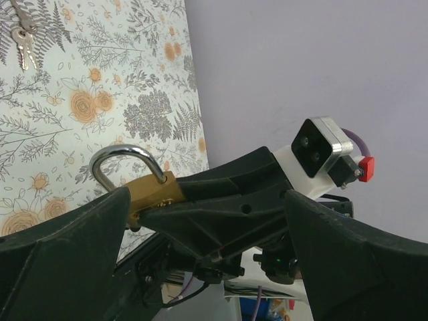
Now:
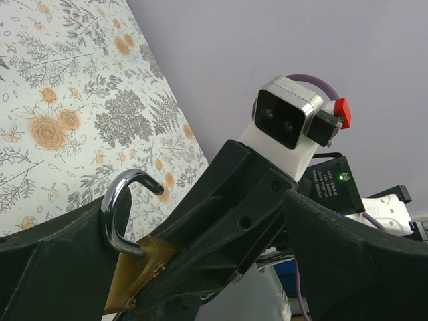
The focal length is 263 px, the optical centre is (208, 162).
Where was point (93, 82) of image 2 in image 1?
[135, 75]
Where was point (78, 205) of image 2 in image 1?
[86, 179]
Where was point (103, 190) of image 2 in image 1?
[111, 172]
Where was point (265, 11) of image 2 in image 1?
[306, 62]
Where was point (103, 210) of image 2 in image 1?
on the gripper
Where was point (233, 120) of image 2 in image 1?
[246, 148]
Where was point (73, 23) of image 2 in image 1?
[136, 21]
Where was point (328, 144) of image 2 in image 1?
moved
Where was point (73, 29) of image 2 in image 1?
[134, 26]
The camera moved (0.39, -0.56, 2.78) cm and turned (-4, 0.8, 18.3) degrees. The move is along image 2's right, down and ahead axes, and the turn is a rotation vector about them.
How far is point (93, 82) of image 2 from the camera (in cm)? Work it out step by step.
Same point in image 1: (135, 75)
Lens distortion: small
Without the rotation = (135, 75) rotated by (4, -0.8, -18.3) degrees = (102, 83)
Disparity in x = 102 - 93 = 9 px, too small to triangulate
Depth: about 42.4 cm
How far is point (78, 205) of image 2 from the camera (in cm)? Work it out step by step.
Same point in image 1: (86, 179)
Lens distortion: small
Without the rotation = (86, 179) rotated by (4, -0.8, -18.3) degrees = (91, 199)
Disparity in x = 91 - 78 = 13 px
Pixels from centre = 91 - 208 = -117 px
Depth = (focal length * move right - pixels from centre * move ahead) / disparity = (263 * 0.39 - (-117) * 2.78) / 13 = (102.57 - (-325.26)) / 13 = 427.83 / 13 = 32.9 cm
